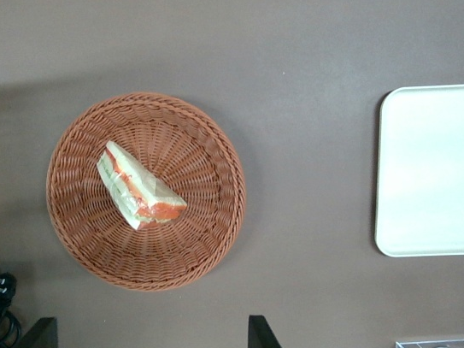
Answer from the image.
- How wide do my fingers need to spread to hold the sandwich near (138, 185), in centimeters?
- About 7.1 cm, judging by the image.
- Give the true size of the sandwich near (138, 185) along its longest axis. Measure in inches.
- Somewhere around 5.6 in.
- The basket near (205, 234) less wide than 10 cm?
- No
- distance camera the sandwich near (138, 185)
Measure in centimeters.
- 48.0 cm or so.
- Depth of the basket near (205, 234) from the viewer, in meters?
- The camera is 0.528 m from the basket near (205, 234).
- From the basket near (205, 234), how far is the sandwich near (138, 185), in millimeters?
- approx 134 mm
